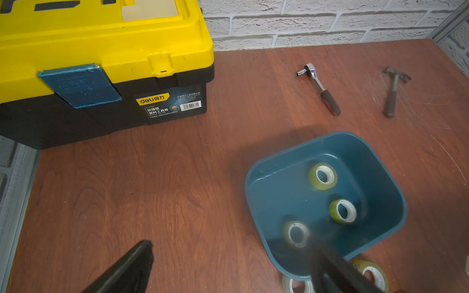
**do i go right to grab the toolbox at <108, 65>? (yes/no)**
no

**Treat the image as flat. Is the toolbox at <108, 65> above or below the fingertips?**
In the image, the toolbox at <108, 65> is above the fingertips.

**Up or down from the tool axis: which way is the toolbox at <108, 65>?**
It's up.

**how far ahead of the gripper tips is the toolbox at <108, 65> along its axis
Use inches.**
The toolbox at <108, 65> is 6.4in ahead.

